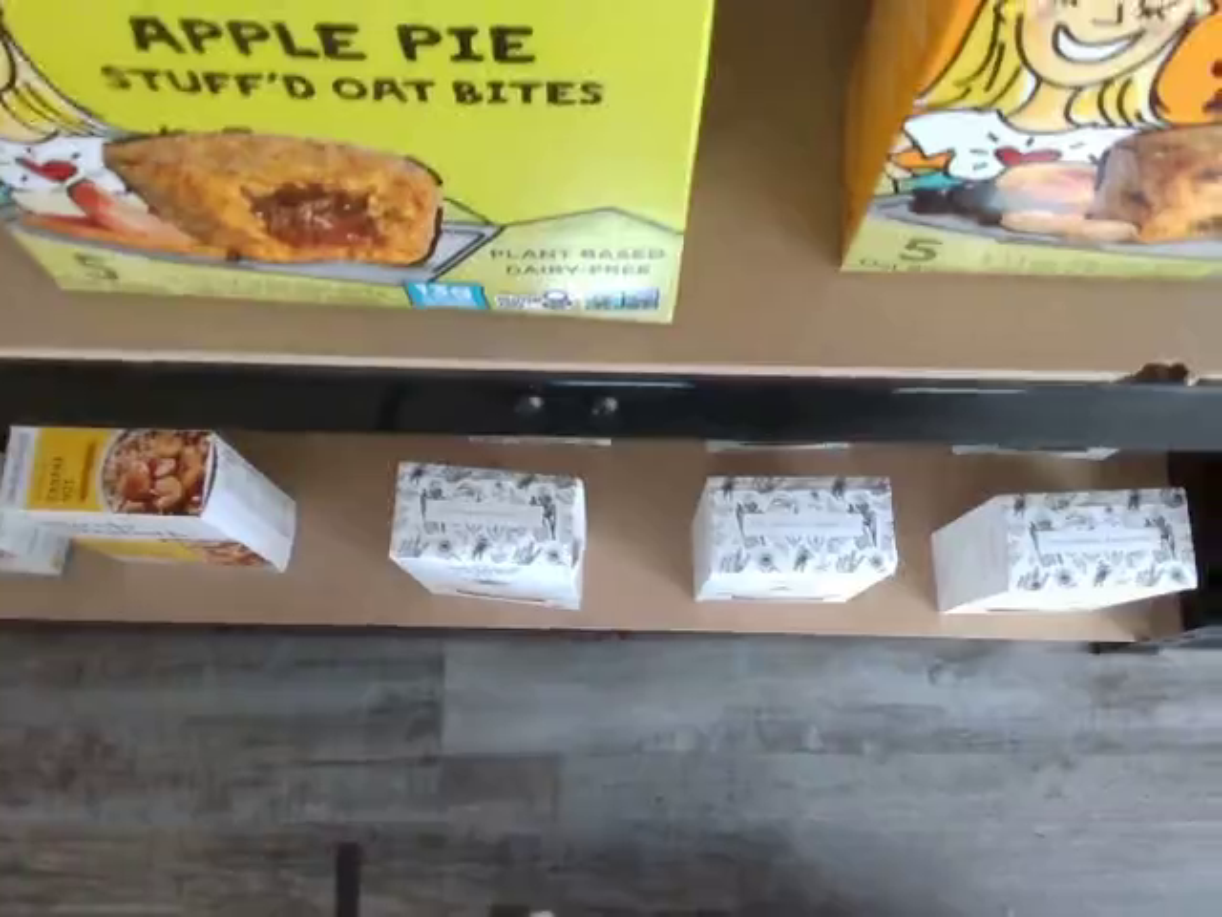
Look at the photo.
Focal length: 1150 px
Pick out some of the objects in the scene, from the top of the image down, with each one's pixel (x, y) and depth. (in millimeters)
- yellow and white box: [995, 136]; 231 mm
- yellow and white box: [468, 155]; 221 mm
- yellow and white box: [161, 495]; 740 mm
- white floral box: [464, 532]; 755 mm
- white floral box: [776, 539]; 753 mm
- yellow and white box: [25, 547]; 871 mm
- white floral box: [1081, 551]; 749 mm

